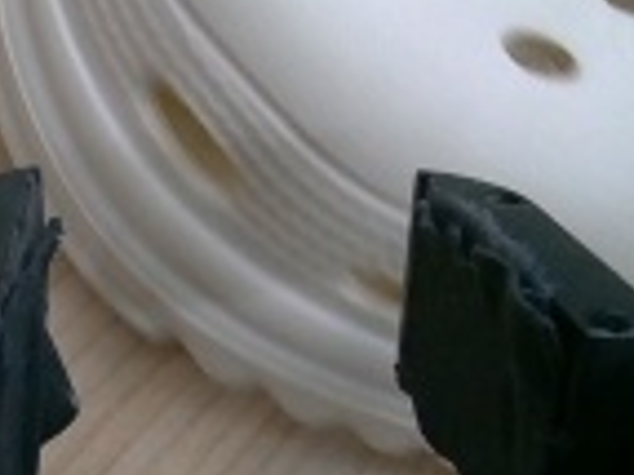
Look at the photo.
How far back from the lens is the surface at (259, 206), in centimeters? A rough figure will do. 14 centimeters or so.
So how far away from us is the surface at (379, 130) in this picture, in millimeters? About 126 millimeters.
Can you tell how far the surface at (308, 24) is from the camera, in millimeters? The depth is 136 millimeters.
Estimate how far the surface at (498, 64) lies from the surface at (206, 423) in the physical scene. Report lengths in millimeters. Looks like 76 millimeters.
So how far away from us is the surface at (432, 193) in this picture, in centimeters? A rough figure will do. About 10 centimeters.
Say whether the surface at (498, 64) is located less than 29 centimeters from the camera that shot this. Yep
